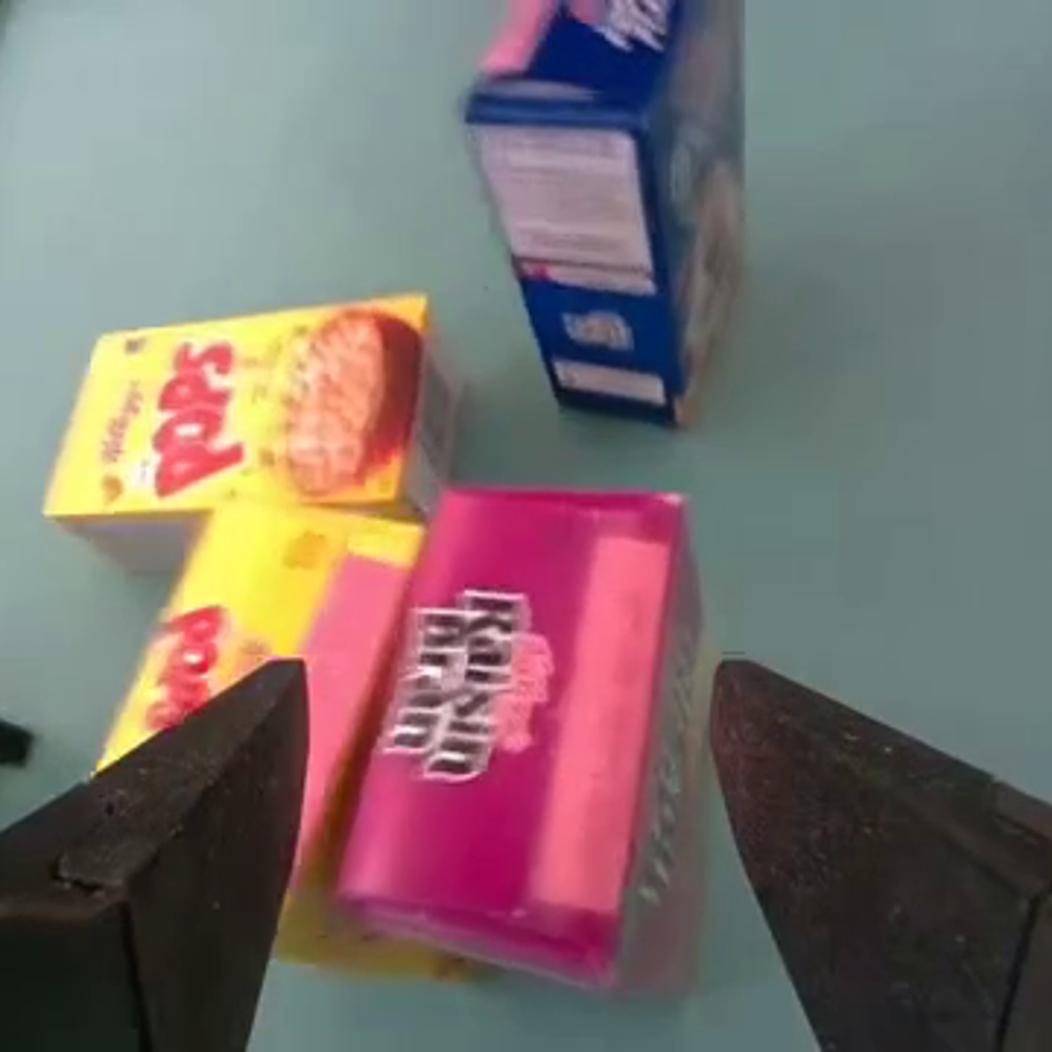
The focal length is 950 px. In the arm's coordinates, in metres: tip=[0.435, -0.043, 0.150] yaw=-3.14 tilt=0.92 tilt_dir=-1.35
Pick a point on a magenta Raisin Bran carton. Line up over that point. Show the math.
Magenta Raisin Bran carton: at (530, 723)
Going straight down, the gripper lands at: (555, 772)
Gap right in the picture ≈ -0.003 m
Gap up in the picture ≈ 0.007 m
Picture right, in the arm's axes = (cos(yaw), sin(yaw)) = (cos(-3.14), sin(-3.14)) = (-1.000, -0.002)
Picture up, in the arm's axes = (-sin(yaw), cos(yaw)) = (0.002, -1.000)
Move = gap right × picture right + gap up × picture up = -0.003 × (-1.000, -0.002) + 0.007 × (0.002, -1.000) = (0.003, -0.007) m
Target = tip + move = (0.435, -0.043) + (0.003, -0.007) = (0.438, -0.050) m
Length of the move = √(0.003² + (-0.007)²) = 0.008 m
Lined up before moving (within 0.02 m)? 0.008 < 0.02, so yes
